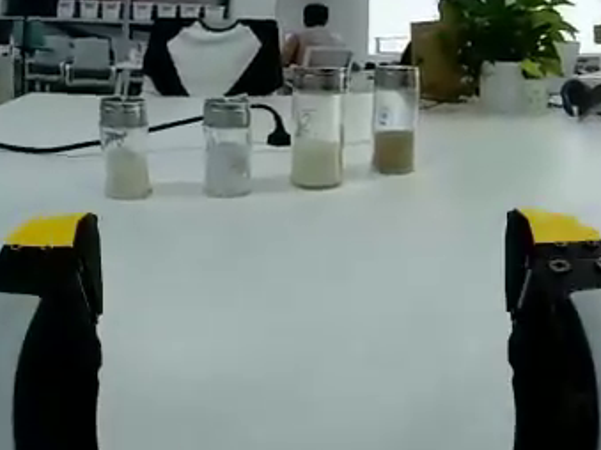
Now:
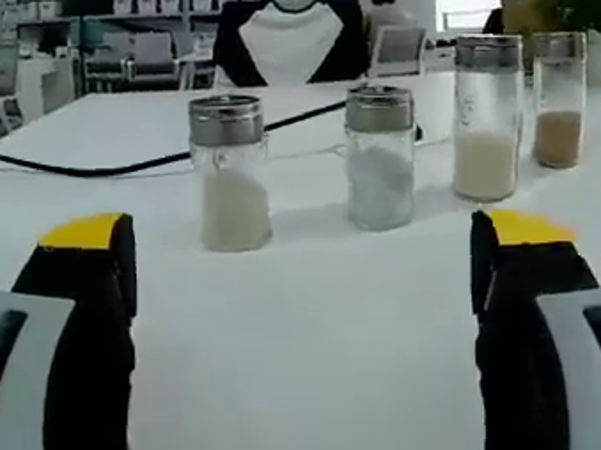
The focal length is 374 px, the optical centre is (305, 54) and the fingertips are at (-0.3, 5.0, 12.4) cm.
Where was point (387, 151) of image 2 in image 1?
[233, 144]
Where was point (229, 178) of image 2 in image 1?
[126, 153]
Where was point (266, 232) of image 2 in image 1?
[148, 190]
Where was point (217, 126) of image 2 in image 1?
[119, 116]
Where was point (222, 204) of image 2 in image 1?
[119, 169]
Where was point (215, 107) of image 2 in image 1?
[119, 102]
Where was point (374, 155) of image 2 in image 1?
[225, 146]
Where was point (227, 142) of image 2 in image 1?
[124, 127]
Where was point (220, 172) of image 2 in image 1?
[120, 149]
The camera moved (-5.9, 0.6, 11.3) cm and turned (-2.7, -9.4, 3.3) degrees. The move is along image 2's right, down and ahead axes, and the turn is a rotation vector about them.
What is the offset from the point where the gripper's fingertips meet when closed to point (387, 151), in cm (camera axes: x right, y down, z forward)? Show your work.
Same point in image 1: (233, 144)
Lens distortion: too large to triangulate
Depth by eye ~ 21.8 cm
Right of the camera ~ 4.9 cm
Down from the camera ~ 5.9 cm
Offset = (right, down, depth) - fingertips = (4.9, 5.9, 21.8) - (-0.3, 5.0, 12.4) = (5.2, 0.9, 9.4) cm
Between the fingers? no
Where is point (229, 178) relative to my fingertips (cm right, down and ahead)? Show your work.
Same point in image 1: (126, 153)
Lens distortion: too large to triangulate
Depth by eye ~ 19.6 cm
Right of the camera ~ -4.2 cm
Down from the camera ~ 6.8 cm
Offset = (right, down, depth) - fingertips = (-4.2, 6.8, 19.6) - (-0.3, 5.0, 12.4) = (-3.9, 1.8, 7.2) cm
Between the fingers? no
